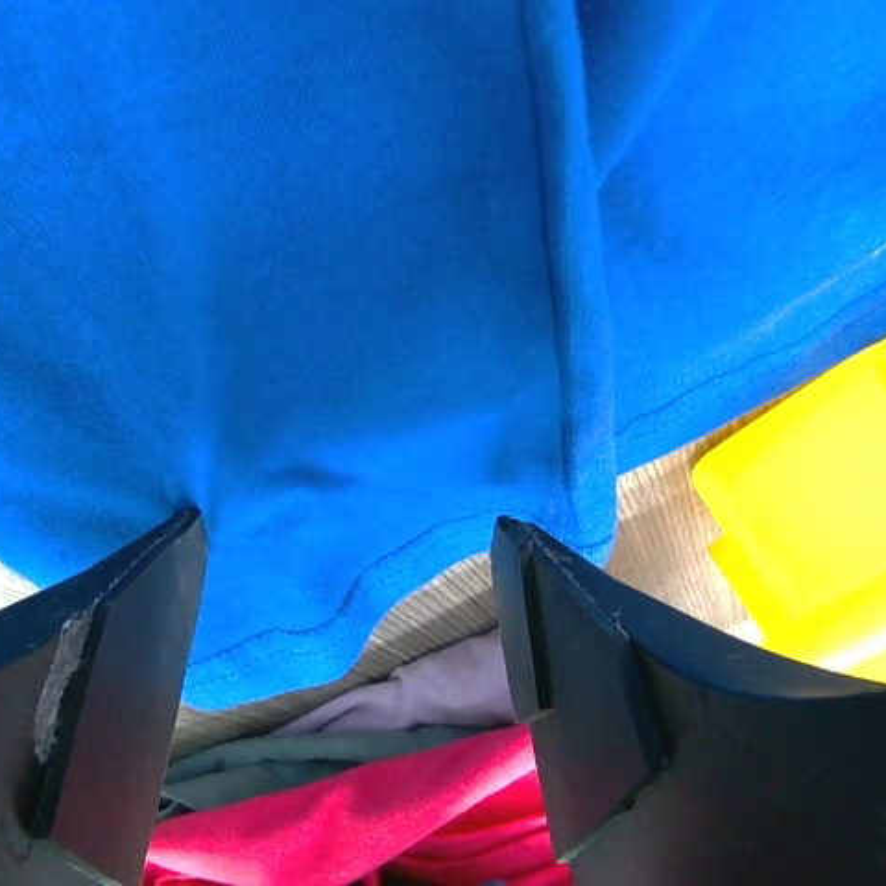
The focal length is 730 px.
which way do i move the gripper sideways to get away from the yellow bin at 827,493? Left.
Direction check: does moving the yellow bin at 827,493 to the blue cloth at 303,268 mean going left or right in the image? Left.
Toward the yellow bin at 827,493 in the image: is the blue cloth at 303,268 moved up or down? Down.
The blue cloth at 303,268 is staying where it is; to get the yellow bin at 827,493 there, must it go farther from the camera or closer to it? Closer.
